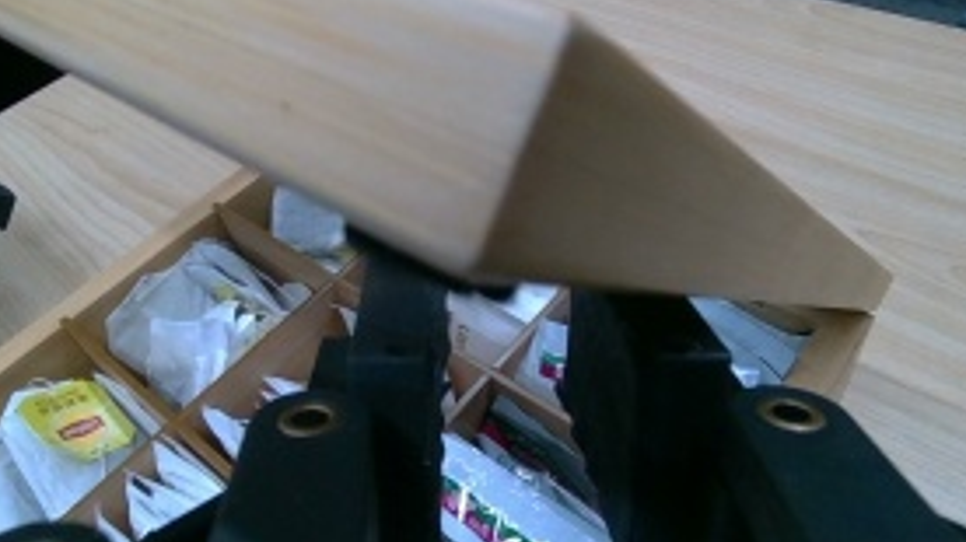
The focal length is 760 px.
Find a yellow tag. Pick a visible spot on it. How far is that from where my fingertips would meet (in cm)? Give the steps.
Where the fingertips would meet: at (503, 281), depth ~ 11.2 cm
Yellow tag: at (71, 414), depth ~ 25.1 cm
Forward = object depth - fingertip depth = 25.1 - 11.2 = 13.9 cm
Right of the fingertips ~ -13.2 cm
Down from the fingertips ~ 5.2 cm
Straight-line distance = sqrt(forward**2 + right**2 + down**2) = sqrt(13.9**2 + (-13.2)**2 + 5.2**2) = 19.9 cm
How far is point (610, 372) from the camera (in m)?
0.083
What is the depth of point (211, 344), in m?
0.254
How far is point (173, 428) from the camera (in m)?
0.226
